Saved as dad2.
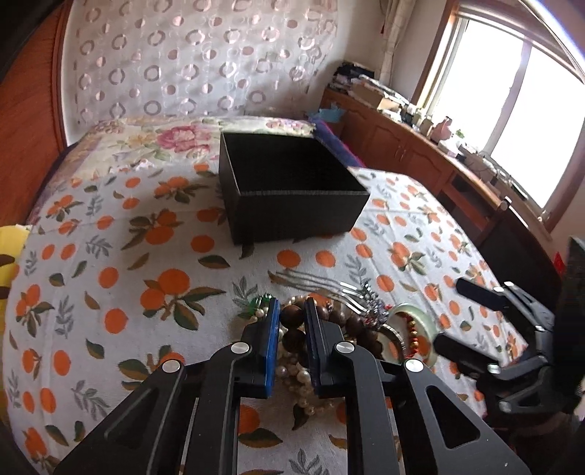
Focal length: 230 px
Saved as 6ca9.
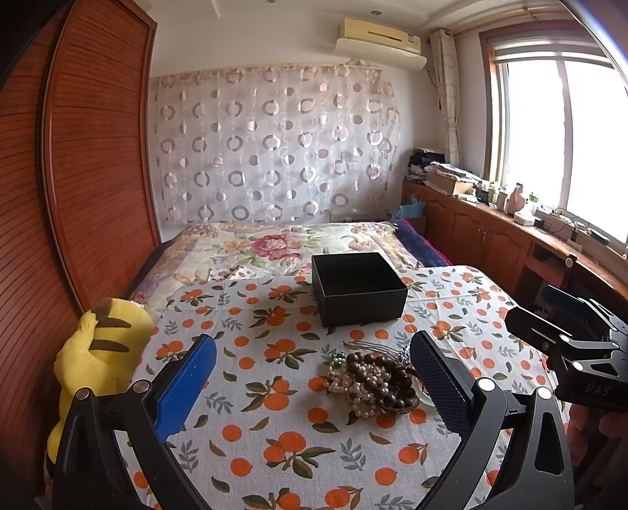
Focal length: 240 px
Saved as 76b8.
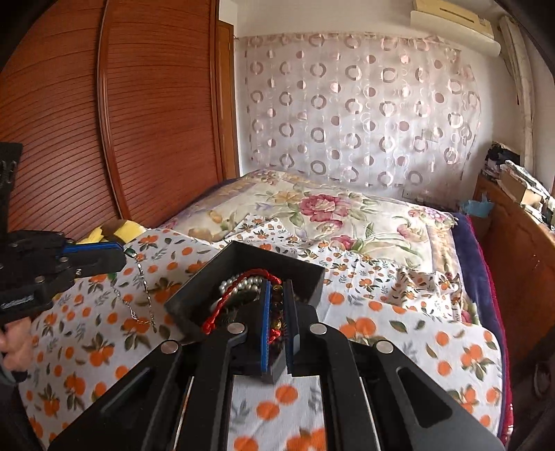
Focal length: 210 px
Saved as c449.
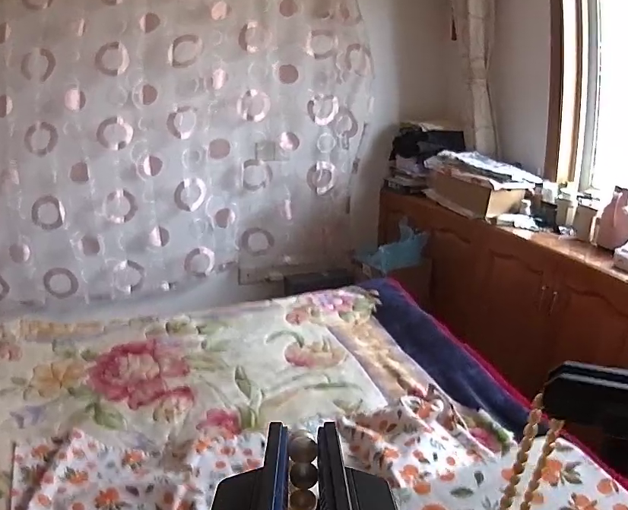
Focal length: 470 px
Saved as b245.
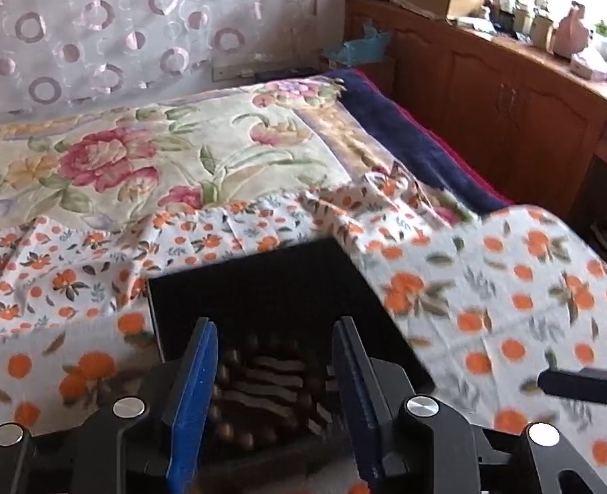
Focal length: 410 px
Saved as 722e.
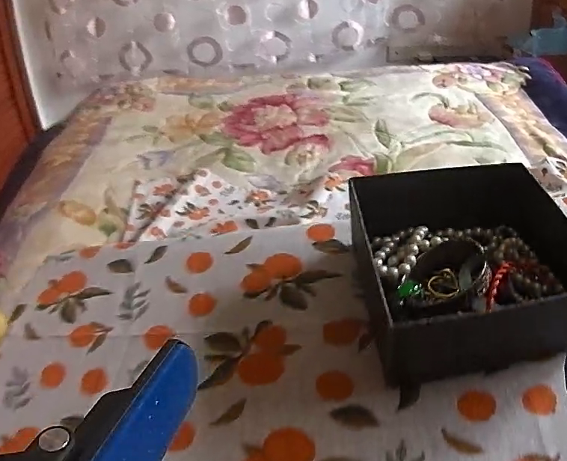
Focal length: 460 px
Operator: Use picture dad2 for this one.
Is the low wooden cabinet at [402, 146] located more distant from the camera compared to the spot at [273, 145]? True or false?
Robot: true
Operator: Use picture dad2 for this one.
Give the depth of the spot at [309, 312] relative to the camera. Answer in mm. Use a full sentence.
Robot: The distance between the camera and the spot at [309, 312] comes out to 99 millimetres.
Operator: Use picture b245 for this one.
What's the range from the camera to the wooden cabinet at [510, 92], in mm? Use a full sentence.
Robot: The wooden cabinet at [510, 92] has a depth from the camera of 1277 millimetres.
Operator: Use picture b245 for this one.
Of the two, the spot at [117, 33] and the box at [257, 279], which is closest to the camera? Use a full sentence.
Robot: Comparing how far the spot at [117, 33] and the box at [257, 279] are from the camera, the nearer is the box at [257, 279].
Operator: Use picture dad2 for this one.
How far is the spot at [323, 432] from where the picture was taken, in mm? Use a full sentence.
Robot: The spot at [323, 432] is at a depth of 112 millimetres.
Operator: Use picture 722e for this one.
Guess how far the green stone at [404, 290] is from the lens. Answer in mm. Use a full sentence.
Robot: The camera depth at the green stone at [404, 290] is 260 millimetres.
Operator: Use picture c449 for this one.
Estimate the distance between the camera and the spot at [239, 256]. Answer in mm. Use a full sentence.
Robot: The spot at [239, 256] sits 2214 millimetres from the camera.
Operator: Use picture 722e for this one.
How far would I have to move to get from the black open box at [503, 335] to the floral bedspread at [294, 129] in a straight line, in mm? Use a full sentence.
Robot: In the real scene, the black open box at [503, 335] and the floral bedspread at [294, 129] are separated by 914 millimetres, point to point.
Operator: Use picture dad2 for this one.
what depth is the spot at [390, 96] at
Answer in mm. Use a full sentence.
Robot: Relative to the camera, the spot at [390, 96] sits at a depth of 1303 millimetres.
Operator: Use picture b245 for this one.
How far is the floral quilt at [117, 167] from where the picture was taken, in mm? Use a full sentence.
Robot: The floral quilt at [117, 167] sits 920 millimetres from the camera.
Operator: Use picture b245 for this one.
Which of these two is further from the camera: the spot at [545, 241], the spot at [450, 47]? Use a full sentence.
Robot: Between the spot at [450, 47] and the spot at [545, 241], the one that lies farther from the camera is the spot at [450, 47].
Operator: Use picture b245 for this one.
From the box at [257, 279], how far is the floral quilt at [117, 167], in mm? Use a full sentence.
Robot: Taking depth into account, the box at [257, 279] and the floral quilt at [117, 167] are 809 millimetres apart.
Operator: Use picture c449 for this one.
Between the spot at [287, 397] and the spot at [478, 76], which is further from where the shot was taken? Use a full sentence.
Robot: Between the spot at [478, 76] and the spot at [287, 397], the greater distance from the camera belongs to the spot at [478, 76].
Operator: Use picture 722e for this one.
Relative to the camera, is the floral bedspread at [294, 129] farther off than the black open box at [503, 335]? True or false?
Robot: true
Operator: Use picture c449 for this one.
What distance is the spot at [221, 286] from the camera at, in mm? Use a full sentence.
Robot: Relative to the camera, the spot at [221, 286] sits at a depth of 2213 millimetres.
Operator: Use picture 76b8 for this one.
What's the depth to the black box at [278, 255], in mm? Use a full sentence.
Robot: The estimated depth of the black box at [278, 255] from the camera is 250 millimetres.
